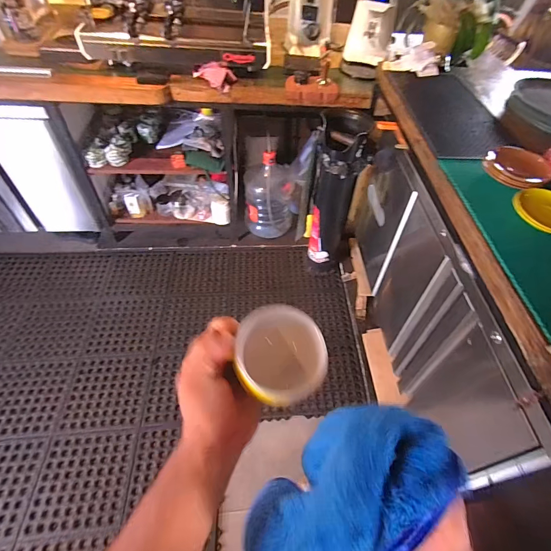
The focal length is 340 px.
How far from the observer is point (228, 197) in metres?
1.845

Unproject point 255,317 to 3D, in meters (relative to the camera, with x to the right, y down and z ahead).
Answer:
(-0.019, 0.042, 0.358)

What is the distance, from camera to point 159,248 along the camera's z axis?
2062 millimetres

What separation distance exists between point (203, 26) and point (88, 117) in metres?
0.744

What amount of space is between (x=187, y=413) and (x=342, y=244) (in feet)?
5.587

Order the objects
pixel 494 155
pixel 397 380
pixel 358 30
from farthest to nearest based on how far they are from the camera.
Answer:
pixel 358 30 > pixel 397 380 > pixel 494 155

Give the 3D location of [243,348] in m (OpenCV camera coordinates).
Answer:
(-0.030, 0.071, 0.342)

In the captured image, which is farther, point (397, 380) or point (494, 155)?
point (397, 380)

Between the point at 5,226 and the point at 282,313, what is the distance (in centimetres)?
214.5

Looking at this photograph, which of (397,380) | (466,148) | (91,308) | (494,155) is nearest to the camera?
(494,155)

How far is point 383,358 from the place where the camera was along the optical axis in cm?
144.3

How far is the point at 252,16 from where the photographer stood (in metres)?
1.416

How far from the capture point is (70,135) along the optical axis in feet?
5.077

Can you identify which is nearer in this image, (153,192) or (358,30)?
(358,30)

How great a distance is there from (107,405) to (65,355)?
33.0cm

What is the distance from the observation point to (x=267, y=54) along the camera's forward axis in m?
1.314

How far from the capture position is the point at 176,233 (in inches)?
81.17

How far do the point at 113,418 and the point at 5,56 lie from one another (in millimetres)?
1508

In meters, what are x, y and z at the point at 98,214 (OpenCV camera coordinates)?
(-0.934, -0.332, 1.896)

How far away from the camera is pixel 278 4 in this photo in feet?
4.887

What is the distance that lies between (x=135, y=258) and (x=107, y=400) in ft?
2.577

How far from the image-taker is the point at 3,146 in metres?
1.630

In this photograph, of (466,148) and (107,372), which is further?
(107,372)
